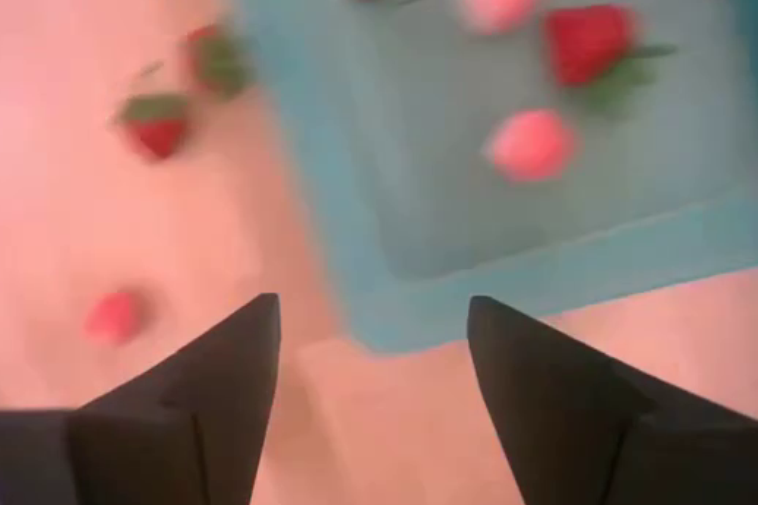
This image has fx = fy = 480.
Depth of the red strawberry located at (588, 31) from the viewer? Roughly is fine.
18 cm.
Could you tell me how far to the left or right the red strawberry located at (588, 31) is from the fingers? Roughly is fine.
Right: 9 cm.
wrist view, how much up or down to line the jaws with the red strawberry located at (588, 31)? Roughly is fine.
Up: 7 cm.
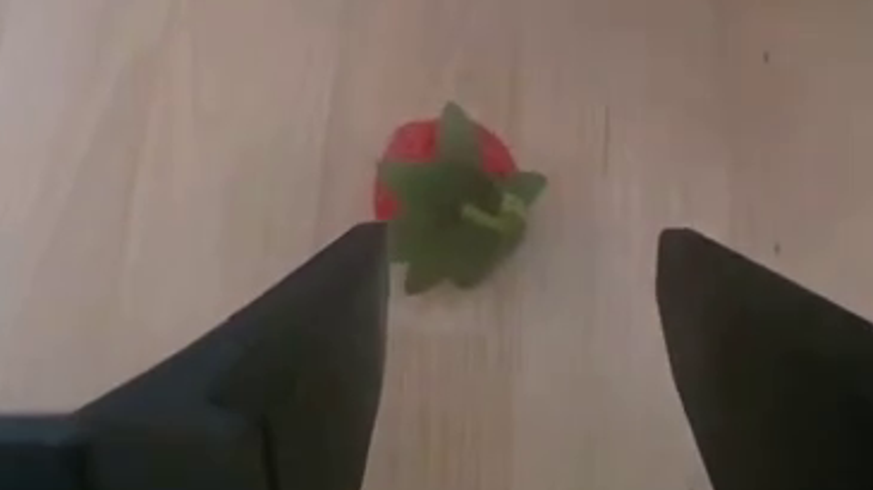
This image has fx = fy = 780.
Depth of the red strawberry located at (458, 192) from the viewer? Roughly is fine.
15 cm.
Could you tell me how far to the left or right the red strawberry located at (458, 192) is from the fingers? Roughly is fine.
Left: 1 cm.
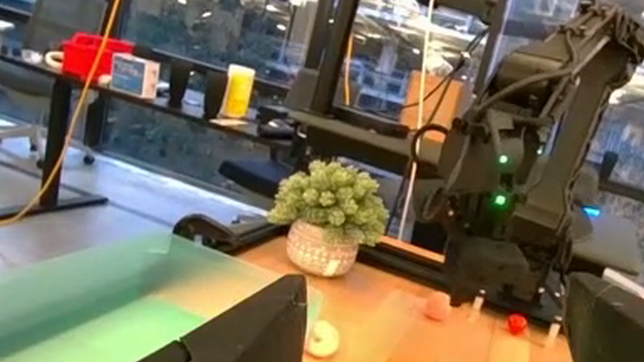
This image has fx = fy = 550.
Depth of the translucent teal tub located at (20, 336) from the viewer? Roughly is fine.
40 cm.
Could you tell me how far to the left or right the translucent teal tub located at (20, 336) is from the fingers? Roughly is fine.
Left: 28 cm.
